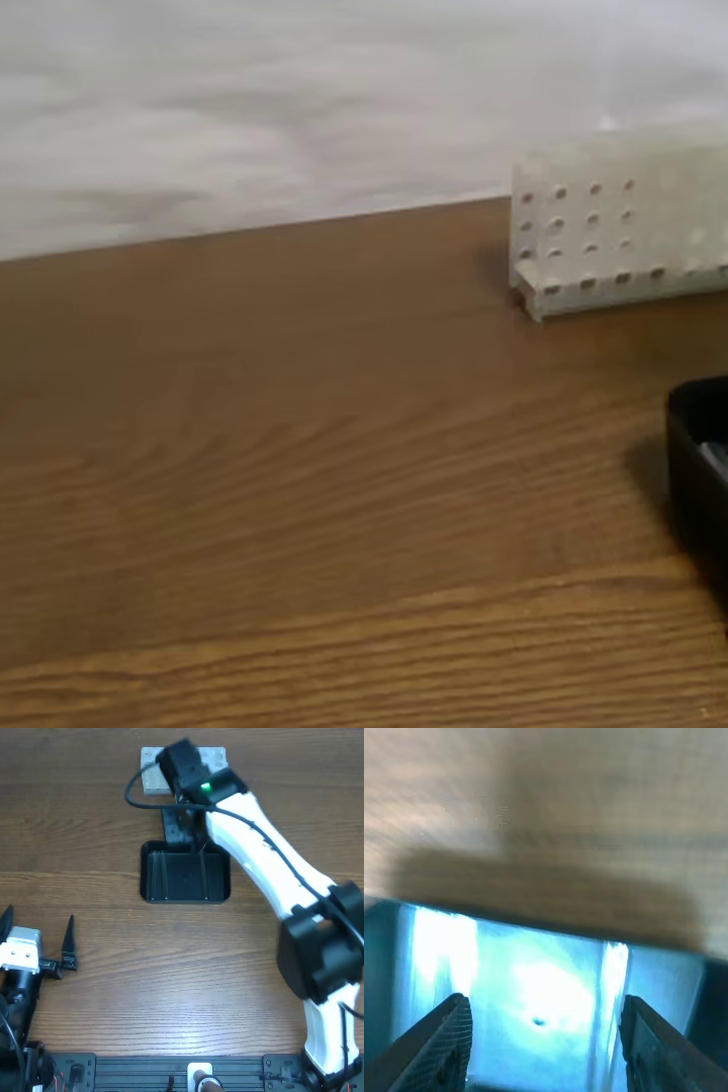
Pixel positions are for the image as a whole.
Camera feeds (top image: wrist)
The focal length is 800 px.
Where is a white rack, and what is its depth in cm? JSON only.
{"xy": [665, 222], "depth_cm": 46.7}
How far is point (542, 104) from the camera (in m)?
0.616
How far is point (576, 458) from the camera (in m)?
0.369
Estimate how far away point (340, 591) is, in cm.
31.3
